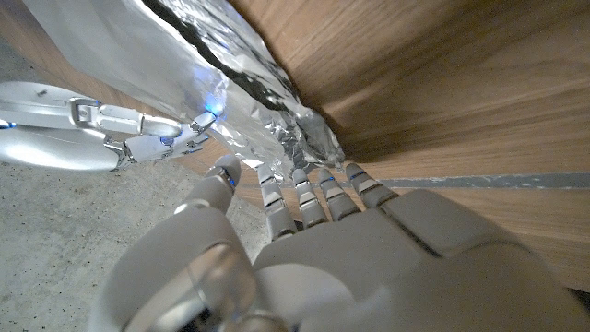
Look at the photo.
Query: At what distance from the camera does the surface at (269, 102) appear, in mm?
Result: 158 mm
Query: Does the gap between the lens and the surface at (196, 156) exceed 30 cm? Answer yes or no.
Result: Yes
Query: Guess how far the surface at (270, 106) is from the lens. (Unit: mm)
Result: 161 mm
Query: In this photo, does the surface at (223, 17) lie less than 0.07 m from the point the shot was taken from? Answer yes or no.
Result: No
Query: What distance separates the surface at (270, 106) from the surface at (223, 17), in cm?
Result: 5.9 cm
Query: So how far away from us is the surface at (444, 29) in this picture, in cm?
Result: 9.1 cm
